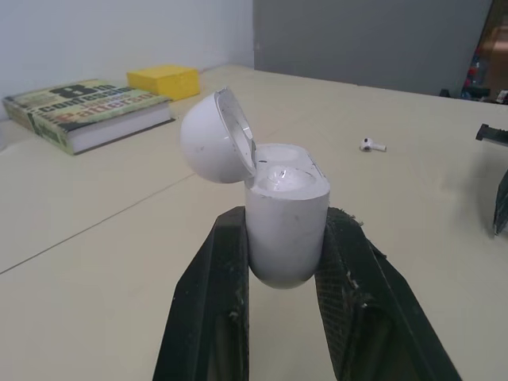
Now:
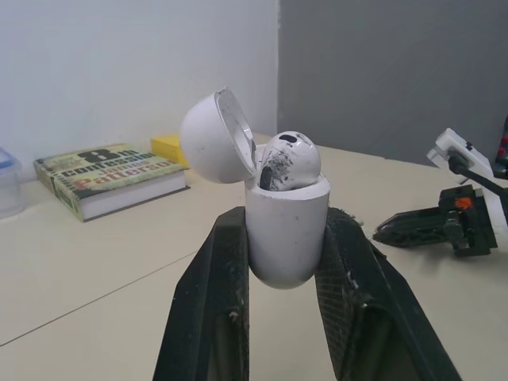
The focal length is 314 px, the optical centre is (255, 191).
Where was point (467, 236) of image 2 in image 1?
moved
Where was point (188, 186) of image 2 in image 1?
[173, 118]
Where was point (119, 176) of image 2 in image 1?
[102, 109]
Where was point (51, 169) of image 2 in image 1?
[25, 106]
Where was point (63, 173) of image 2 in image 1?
[40, 109]
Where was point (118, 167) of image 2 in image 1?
[99, 101]
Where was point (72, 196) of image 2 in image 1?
[58, 130]
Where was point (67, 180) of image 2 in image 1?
[47, 115]
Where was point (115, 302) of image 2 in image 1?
[127, 218]
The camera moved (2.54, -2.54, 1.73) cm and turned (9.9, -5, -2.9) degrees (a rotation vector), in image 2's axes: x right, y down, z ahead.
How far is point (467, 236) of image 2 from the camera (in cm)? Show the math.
In image 1: it moved, so can't triangulate
Depth ≈ 28.0 cm
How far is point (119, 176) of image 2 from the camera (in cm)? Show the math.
In image 1: (102, 109)
Lens distortion: small
With the camera's turn undone = (102, 109) rotated by (-9.9, 5, 2.9) degrees = (141, 161)
Shift in x = 141 - 119 = 22 px
Pixels from centre = 141 - 255 = -114 px
Depth = (focal length * move right - pixels from centre * move ahead) / shift = (314 * 2.54 - (-114) * 1.73) / 22 = (797.56 - (-197.22)) / 22 = 994.78 / 22 = 45.2 cm
